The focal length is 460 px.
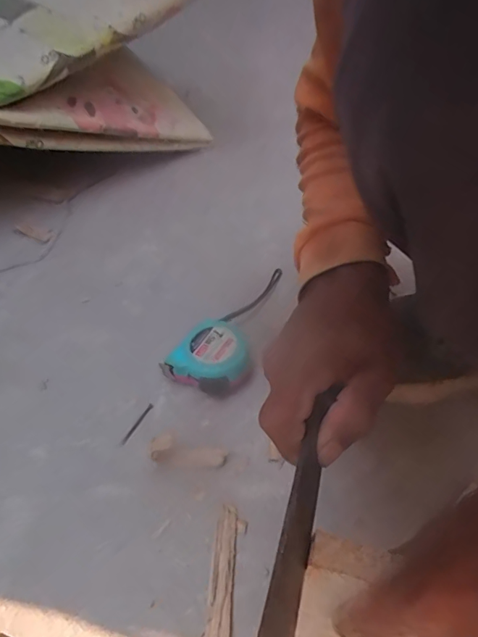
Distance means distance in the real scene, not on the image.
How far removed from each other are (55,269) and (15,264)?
61 mm

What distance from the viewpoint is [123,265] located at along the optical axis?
2.061 ft

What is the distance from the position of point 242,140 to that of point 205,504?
0.67m

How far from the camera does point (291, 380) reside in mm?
232

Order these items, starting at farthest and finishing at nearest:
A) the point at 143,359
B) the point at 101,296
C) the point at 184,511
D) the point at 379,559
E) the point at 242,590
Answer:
the point at 101,296 → the point at 143,359 → the point at 184,511 → the point at 242,590 → the point at 379,559

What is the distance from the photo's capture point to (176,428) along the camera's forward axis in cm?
46.6

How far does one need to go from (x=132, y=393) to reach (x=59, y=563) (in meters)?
0.18

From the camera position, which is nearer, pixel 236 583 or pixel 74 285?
pixel 236 583

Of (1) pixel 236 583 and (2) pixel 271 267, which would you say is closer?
(1) pixel 236 583

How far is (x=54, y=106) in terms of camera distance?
64.7 cm

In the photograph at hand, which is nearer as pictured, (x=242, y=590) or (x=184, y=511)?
(x=242, y=590)

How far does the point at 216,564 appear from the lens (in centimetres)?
37.3

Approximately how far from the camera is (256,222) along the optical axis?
2.211ft

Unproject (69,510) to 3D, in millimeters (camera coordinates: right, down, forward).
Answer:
(-157, 178, 415)

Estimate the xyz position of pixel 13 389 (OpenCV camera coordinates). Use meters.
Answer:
(-0.254, 0.080, 0.508)

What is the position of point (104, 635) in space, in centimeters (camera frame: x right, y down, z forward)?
(-10.6, 25.0, 35.2)

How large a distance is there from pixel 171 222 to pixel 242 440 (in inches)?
14.76

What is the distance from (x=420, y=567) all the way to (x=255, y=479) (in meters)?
0.26

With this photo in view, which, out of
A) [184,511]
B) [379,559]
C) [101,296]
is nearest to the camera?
[379,559]

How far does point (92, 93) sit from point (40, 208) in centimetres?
18.9

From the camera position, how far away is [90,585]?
37.5 centimetres

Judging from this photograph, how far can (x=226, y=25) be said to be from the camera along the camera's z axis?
1099mm

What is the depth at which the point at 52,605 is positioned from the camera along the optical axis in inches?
14.56
